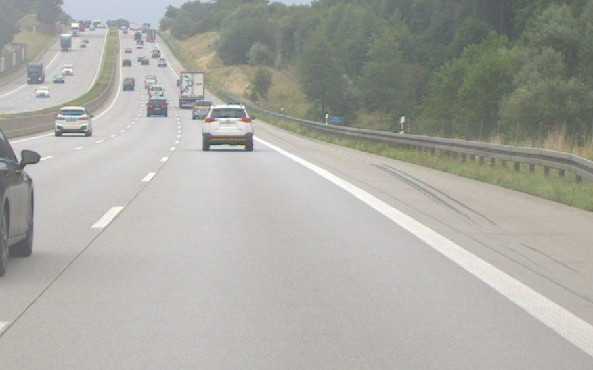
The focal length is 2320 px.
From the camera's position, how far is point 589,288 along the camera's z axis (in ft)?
63.3

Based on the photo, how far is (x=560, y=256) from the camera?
23513 millimetres

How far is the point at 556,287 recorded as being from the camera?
19.3m

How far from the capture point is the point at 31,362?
13.6 m

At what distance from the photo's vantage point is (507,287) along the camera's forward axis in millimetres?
19341

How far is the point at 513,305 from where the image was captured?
17.7m

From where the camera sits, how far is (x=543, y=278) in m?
20.4

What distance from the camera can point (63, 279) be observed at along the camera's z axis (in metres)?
19.7

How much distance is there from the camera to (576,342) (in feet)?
49.5
